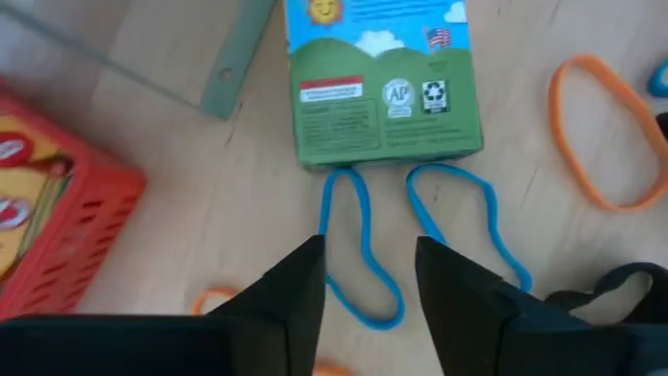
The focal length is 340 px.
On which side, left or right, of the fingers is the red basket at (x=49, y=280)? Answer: Left.
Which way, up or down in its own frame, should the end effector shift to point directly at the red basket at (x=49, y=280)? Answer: Down.
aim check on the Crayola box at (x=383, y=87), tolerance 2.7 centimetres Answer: Nope.
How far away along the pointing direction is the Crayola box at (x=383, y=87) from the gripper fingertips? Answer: Approximately 4.2 centimetres.
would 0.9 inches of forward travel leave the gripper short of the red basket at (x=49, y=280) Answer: Nope.
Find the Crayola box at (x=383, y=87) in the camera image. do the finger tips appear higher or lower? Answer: Lower.
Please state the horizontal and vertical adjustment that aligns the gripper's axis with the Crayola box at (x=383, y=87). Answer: Right: 0.8 centimetres, up: 4.9 centimetres.
